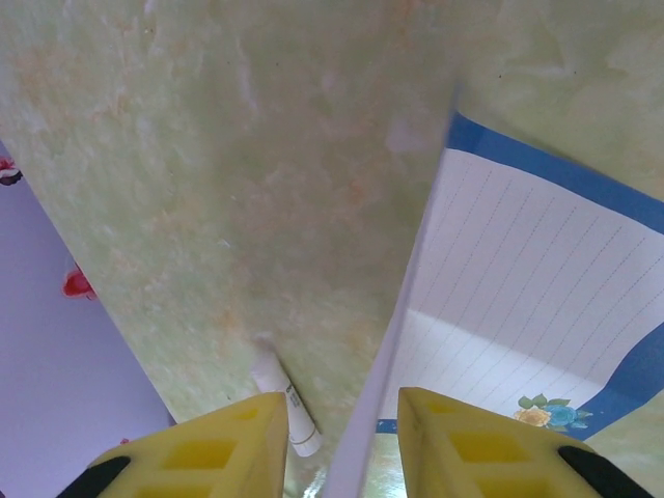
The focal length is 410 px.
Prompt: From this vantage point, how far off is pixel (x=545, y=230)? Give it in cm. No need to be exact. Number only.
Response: 18

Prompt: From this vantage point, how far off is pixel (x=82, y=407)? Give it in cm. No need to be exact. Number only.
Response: 58

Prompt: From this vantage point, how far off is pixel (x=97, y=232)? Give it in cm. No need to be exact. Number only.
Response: 43

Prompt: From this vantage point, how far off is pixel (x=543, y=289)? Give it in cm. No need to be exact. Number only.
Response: 19

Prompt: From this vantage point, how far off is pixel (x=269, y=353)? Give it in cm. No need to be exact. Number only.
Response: 35

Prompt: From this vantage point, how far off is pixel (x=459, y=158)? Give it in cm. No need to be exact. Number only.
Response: 18

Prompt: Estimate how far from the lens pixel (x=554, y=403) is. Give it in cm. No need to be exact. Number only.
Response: 22

